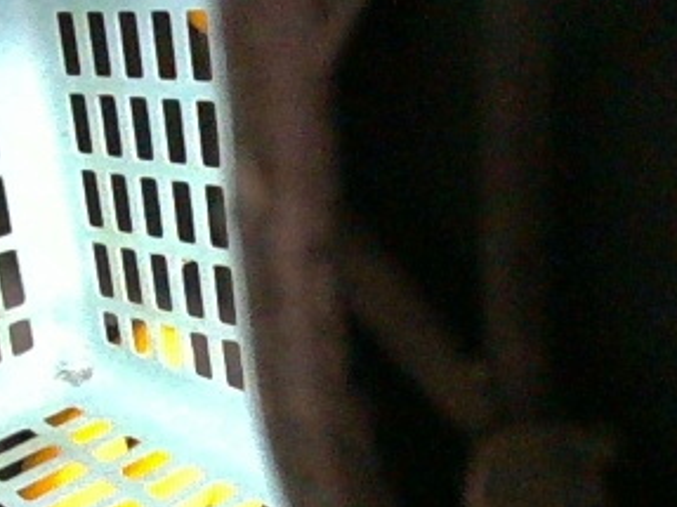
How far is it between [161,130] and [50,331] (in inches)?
3.98

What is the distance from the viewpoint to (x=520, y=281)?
6.2 centimetres

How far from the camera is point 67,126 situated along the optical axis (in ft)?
1.051

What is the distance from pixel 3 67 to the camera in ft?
1.013

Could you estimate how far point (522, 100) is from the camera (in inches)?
2.33

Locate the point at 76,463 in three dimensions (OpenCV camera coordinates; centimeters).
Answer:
(-8.7, 7.0, 31.3)

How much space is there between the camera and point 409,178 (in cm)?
6.3

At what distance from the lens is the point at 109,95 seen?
303 millimetres

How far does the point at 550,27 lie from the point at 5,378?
31.4 cm

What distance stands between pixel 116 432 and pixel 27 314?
0.177 ft

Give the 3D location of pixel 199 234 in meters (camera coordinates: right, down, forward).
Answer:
(-0.043, -0.006, 0.294)

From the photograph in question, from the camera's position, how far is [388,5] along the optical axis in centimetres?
6.2

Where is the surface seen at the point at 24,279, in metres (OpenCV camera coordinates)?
(-0.111, 0.009, 0.337)

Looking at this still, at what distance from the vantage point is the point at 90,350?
0.351 metres

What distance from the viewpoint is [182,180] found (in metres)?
0.291
